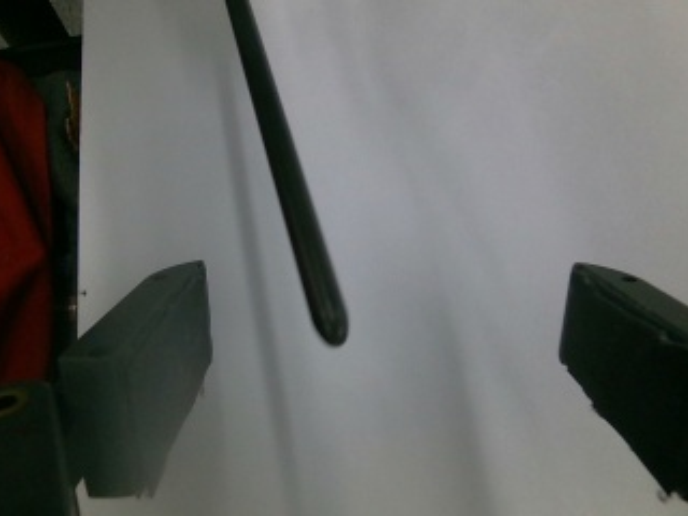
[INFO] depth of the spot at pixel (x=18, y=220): 21.4 centimeters
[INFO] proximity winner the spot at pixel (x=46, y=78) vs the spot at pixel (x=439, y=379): The spot at pixel (x=439, y=379)
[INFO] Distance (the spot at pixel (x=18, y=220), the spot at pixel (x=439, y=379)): 20.0 centimeters
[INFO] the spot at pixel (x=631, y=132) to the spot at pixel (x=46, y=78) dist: 34.1 centimeters
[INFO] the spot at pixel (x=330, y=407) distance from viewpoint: 15.8 centimeters
